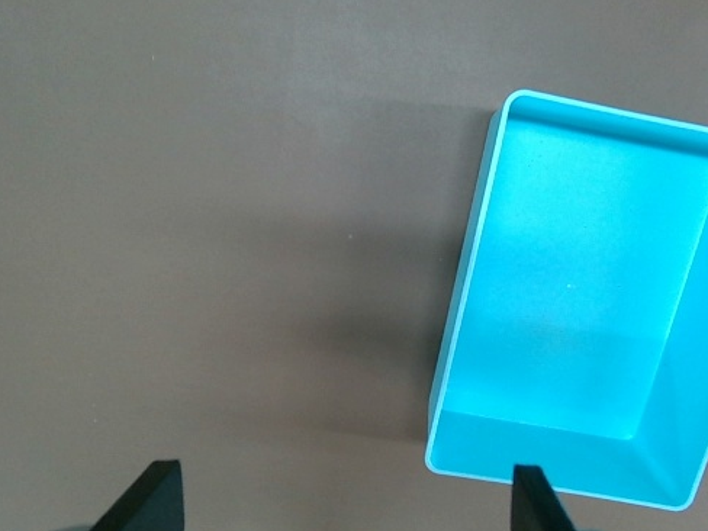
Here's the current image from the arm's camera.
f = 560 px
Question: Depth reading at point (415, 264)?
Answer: 53.6 centimeters.

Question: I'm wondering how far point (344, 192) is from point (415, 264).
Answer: 9.6 centimeters.

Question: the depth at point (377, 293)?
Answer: 54.6 centimeters.

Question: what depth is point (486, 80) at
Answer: 49.4 centimeters.

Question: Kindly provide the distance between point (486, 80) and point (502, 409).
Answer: 32.1 centimeters.

